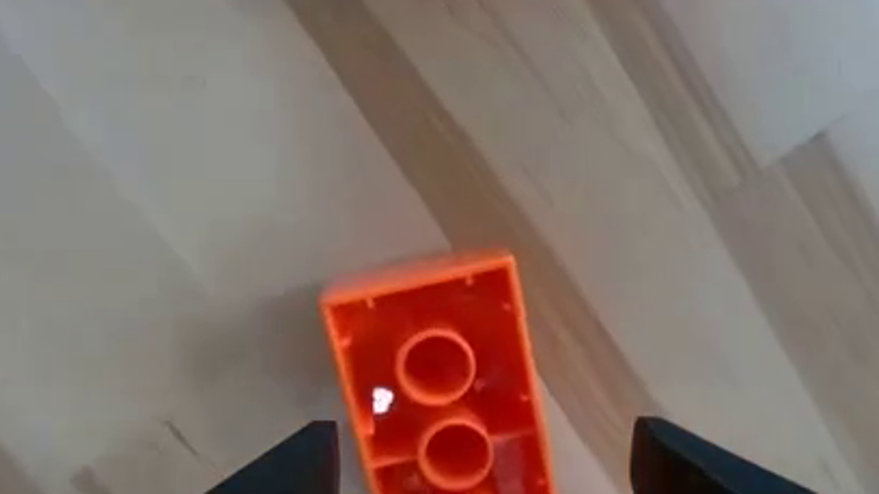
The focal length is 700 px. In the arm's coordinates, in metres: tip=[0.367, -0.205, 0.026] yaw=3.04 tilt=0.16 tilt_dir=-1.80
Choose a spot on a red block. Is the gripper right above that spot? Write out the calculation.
Red block: at (425, 318)
Going straight down, the gripper lands at: (489, 423)
Gap right in the picture ≈ -0.011 m
Gap up in the picture ≈ 0.018 m
Picture right, in the arm's axes = (cos(yaw), sin(yaw)) = (cos(3.04), sin(3.04)) = (-0.995, 0.101)
Picture up, in the arm's axes = (-sin(yaw), cos(yaw)) = (-0.101, -0.995)
Move = gap right × picture right + gap up × picture up = -0.011 × (-0.995, 0.101) + 0.018 × (-0.101, -0.995) = (0.009, -0.019) m
Goal = tip + move = (0.367, -0.205) + (0.009, -0.019) = (0.376, -0.224) m
Length of the move = √(0.009² + (-0.019)²) = 0.021 m
Lined up (within 0.02 m)? 0.021 ≥ 0.02, so no
